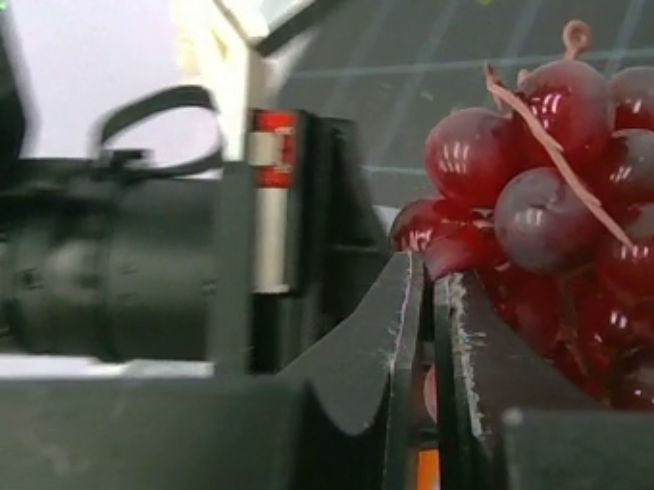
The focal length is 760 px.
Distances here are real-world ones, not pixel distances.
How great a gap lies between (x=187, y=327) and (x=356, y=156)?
0.217 ft

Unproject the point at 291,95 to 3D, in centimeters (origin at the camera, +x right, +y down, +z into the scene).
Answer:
(-3.8, -16.3, 82.2)

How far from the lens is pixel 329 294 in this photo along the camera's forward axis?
8.70 inches

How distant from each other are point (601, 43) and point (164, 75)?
48.0 centimetres

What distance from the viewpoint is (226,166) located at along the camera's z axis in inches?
7.94

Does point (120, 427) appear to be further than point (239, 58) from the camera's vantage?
No

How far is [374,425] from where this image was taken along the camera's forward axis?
0.246 feet

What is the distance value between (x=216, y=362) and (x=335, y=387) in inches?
4.97

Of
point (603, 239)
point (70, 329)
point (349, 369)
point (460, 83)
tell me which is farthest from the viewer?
point (460, 83)

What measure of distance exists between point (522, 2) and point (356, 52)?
203 millimetres

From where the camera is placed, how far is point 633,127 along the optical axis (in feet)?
0.466

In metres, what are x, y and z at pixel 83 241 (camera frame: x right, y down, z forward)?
(-0.065, -0.001, 0.216)

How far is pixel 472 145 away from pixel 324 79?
0.670m

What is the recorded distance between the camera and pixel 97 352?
22.6 centimetres

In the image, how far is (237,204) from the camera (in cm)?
20.1

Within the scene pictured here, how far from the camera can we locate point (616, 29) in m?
0.526

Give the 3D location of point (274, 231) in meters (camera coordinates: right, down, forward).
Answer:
(-0.013, -0.004, 0.204)

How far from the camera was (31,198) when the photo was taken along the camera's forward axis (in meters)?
0.222

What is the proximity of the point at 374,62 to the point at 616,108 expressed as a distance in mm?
613

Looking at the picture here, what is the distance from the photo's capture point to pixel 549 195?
4.92 inches

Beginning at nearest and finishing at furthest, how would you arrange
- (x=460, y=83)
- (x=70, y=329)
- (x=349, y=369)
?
(x=349, y=369) → (x=70, y=329) → (x=460, y=83)

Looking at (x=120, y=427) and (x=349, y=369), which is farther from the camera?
(x=349, y=369)
